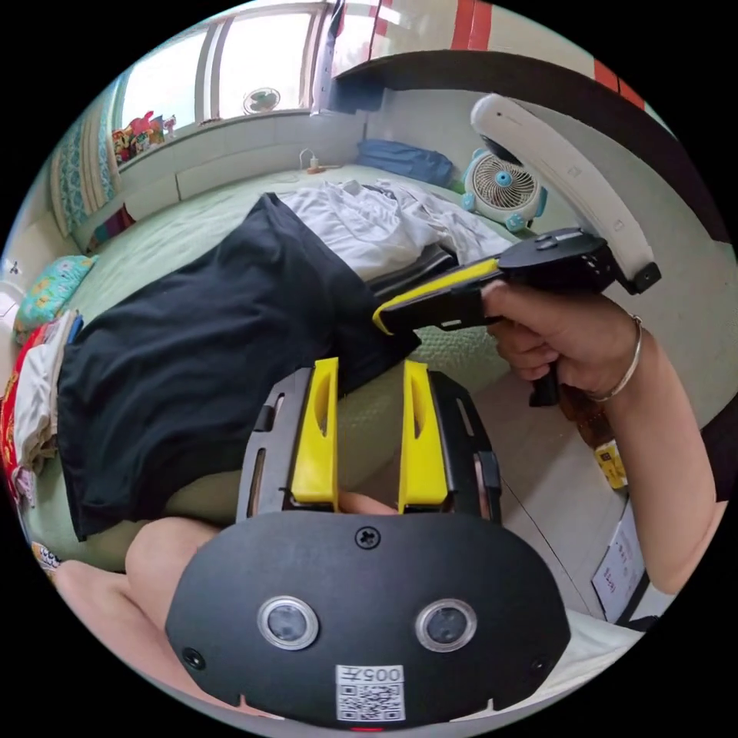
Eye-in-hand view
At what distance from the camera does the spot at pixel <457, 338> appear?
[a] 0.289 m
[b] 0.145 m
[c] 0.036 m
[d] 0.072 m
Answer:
a
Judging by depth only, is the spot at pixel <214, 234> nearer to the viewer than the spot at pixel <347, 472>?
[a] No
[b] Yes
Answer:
a
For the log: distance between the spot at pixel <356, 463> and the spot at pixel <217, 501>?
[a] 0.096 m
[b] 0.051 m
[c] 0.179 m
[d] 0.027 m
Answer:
c
